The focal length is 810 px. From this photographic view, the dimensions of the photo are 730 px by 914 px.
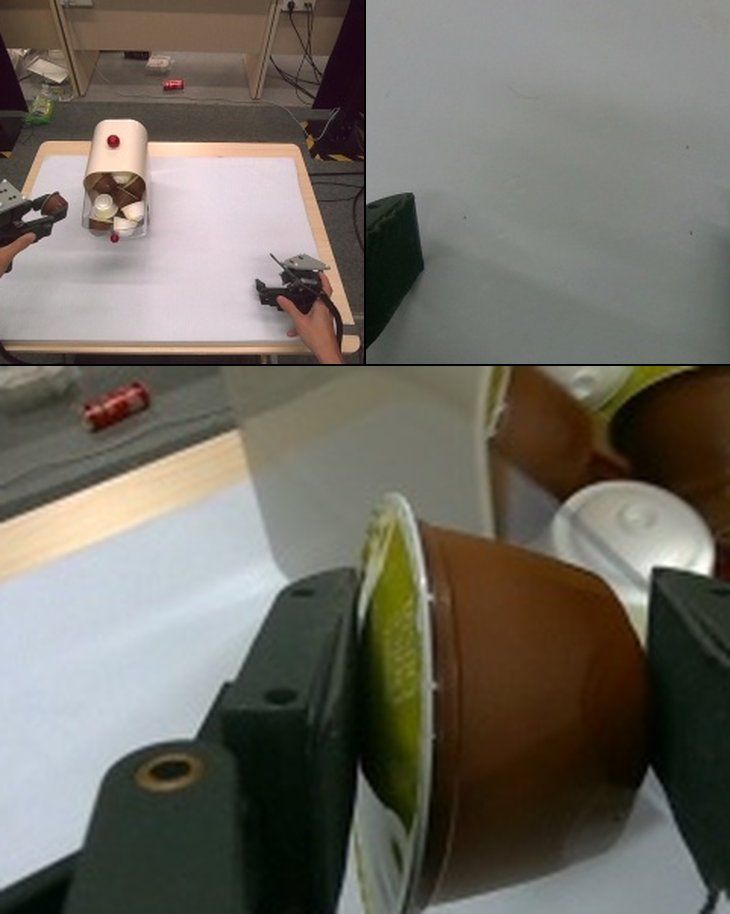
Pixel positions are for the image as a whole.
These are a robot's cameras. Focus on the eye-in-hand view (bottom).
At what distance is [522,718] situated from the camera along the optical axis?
0.084m

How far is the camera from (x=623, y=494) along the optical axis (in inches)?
7.28

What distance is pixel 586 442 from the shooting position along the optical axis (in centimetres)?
19.5

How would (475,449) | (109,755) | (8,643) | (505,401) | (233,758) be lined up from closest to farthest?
(233,758) → (475,449) → (505,401) → (109,755) → (8,643)

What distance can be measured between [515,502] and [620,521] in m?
0.026

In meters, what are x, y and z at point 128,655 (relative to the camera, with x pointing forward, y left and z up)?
(0.363, 0.101, -0.006)

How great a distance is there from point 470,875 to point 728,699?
3.3cm

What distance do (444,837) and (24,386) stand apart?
2060 mm

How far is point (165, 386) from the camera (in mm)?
1916

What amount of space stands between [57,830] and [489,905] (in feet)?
0.517

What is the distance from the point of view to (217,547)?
40.6 cm

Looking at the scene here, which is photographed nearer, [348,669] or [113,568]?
[348,669]

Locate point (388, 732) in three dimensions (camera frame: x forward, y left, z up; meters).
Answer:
(0.089, -0.003, -0.010)

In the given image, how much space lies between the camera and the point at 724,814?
0.251ft

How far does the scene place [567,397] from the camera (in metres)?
0.197

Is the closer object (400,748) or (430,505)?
(400,748)

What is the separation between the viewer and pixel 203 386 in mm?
1901

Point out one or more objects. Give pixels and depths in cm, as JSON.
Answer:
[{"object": "brown capsule", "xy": [508, 695], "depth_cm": 8.4}]
